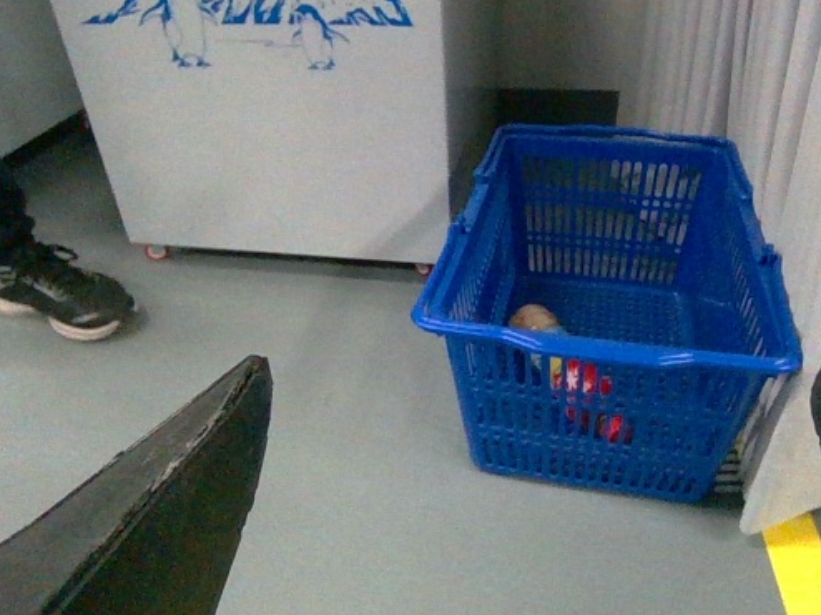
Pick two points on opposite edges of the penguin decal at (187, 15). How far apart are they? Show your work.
Physical size ~ 8.8 cm
Endpoints: (150, 8), (216, 21)
Size in pixels = sqrt((216 - 150)**2 + (21 - 8)**2) = 67 px
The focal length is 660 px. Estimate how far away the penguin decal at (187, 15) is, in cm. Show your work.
Depth = focal length * physical size / size in pixels = 660 * 8.8 / 67 = 86.7 cm
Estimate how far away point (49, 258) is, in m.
0.911
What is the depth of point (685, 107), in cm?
96.6
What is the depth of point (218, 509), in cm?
8.4
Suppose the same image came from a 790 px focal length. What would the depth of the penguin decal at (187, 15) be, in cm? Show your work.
Depth = focal length * physical size / size in pixels = 790 * 8.8 / 67 = 103.8 cm
